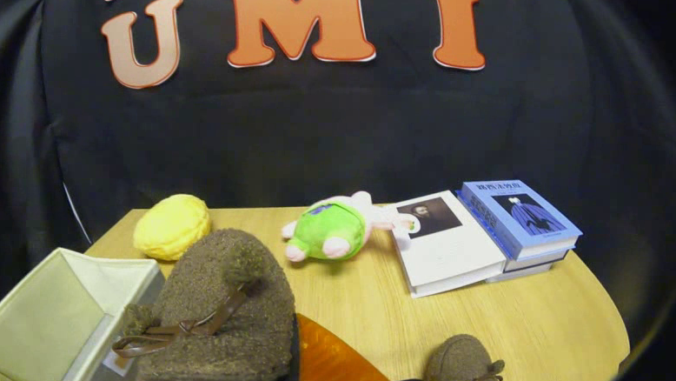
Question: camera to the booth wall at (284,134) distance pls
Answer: About 70.9 cm

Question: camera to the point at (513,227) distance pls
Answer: About 40.8 cm

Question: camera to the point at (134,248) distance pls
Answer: About 53.2 cm

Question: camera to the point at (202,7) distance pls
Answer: About 52.8 cm

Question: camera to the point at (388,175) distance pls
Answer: About 76.9 cm

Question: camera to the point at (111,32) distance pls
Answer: About 52.2 cm

